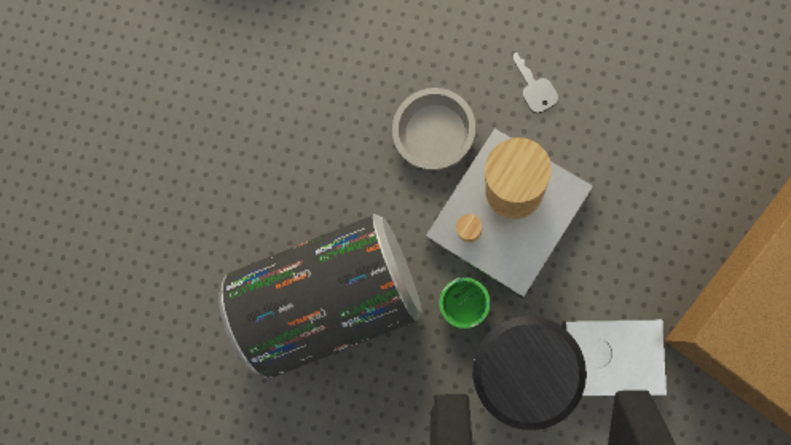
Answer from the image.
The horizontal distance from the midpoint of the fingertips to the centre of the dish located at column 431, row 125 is 0.174 m.
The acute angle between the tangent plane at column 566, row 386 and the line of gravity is 89 deg.
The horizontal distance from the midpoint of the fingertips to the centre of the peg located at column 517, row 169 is 0.121 m.
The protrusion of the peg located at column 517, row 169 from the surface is 0.051 m.
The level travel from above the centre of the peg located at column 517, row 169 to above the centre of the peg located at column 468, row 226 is 0.041 m.
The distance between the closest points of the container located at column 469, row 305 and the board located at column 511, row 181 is 0.008 m.
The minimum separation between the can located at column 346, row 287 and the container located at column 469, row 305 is 0.012 m.
